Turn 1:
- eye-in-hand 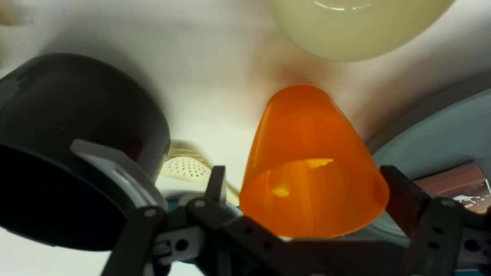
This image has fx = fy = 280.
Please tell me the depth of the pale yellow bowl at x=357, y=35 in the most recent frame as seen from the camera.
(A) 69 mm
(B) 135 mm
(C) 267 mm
(B) 135 mm
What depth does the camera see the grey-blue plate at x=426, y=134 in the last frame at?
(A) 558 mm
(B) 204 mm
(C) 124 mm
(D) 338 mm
(B) 204 mm
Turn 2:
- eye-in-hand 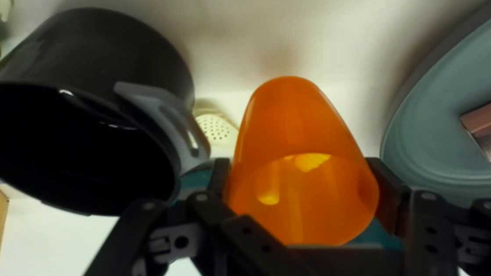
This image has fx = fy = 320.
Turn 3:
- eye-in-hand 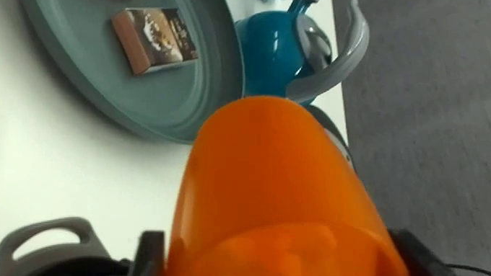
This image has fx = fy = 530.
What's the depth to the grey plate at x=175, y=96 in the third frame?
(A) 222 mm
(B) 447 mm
(B) 447 mm
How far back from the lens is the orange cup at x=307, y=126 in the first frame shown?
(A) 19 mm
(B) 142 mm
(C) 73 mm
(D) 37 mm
(B) 142 mm
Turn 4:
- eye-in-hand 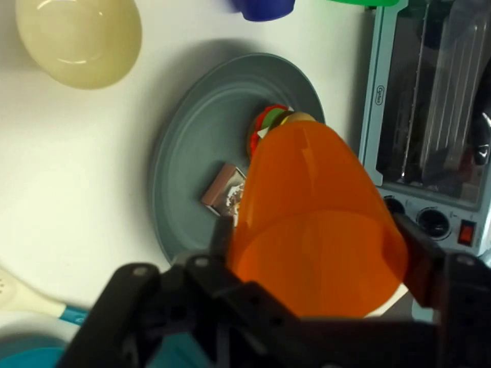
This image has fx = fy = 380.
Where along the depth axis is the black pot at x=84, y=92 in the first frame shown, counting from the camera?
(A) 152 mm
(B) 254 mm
(A) 152 mm
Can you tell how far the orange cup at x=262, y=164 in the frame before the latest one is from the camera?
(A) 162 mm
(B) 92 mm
(A) 162 mm
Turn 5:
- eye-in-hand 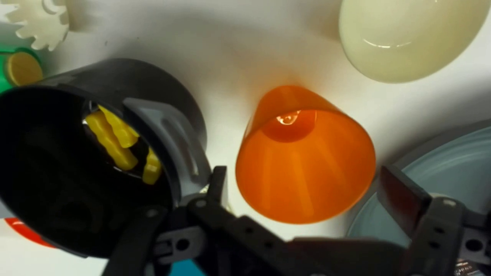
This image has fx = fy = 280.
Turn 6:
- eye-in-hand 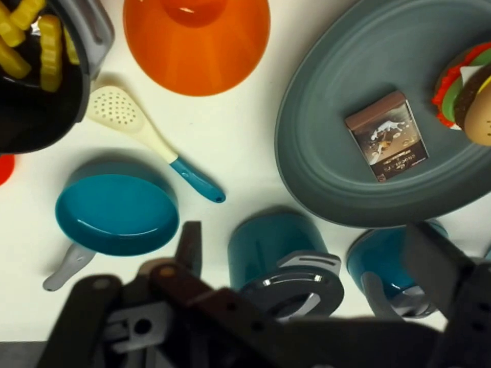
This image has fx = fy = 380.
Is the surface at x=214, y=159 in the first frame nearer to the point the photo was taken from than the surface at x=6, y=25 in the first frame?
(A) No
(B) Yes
(A) No
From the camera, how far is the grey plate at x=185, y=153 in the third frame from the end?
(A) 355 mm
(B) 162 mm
(A) 355 mm
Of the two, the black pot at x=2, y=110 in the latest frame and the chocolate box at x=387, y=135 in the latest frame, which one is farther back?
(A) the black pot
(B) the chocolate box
(B) the chocolate box
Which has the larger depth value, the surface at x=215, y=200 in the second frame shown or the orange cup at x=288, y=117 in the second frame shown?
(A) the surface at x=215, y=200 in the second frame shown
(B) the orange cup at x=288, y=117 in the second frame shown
(B) the orange cup at x=288, y=117 in the second frame shown
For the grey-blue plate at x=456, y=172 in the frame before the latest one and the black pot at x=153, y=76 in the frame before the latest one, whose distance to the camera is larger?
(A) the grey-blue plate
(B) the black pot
(A) the grey-blue plate
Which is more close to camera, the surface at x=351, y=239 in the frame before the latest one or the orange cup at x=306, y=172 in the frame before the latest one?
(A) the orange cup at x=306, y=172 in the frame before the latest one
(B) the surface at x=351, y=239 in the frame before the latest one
(B) the surface at x=351, y=239 in the frame before the latest one
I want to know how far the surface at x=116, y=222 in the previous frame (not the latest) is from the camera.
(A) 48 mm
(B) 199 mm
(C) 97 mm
(B) 199 mm
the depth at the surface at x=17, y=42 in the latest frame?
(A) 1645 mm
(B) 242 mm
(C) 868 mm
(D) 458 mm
(B) 242 mm
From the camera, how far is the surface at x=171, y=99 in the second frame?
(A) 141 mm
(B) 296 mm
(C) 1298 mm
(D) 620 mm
(A) 141 mm
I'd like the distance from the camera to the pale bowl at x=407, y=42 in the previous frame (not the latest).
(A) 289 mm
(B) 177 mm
(B) 177 mm
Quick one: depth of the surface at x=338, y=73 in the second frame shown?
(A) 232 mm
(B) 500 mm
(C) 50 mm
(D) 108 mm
(A) 232 mm
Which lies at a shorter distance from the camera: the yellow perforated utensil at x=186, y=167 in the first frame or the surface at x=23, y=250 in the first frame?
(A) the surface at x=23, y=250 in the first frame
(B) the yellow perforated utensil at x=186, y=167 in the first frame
(B) the yellow perforated utensil at x=186, y=167 in the first frame
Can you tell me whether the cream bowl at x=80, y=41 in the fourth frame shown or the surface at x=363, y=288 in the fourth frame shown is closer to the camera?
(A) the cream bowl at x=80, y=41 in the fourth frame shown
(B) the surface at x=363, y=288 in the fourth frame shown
(B) the surface at x=363, y=288 in the fourth frame shown
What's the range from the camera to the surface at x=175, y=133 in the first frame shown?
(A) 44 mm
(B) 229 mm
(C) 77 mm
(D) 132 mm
(B) 229 mm
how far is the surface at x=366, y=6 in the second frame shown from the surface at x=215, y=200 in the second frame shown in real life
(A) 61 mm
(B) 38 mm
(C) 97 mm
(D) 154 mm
(D) 154 mm
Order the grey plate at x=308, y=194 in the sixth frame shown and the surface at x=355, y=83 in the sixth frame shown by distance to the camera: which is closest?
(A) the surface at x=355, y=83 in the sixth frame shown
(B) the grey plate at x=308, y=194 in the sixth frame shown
(A) the surface at x=355, y=83 in the sixth frame shown
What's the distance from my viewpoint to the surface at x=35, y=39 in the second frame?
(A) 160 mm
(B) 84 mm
(A) 160 mm
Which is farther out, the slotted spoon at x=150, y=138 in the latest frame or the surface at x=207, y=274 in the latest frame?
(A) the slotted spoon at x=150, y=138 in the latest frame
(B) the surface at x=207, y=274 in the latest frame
(B) the surface at x=207, y=274 in the latest frame
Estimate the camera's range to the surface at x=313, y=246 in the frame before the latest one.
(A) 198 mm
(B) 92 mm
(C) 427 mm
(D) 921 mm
(B) 92 mm
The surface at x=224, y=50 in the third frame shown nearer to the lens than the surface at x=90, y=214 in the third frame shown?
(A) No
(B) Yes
(A) No
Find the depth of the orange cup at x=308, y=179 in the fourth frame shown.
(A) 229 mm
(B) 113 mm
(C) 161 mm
(C) 161 mm
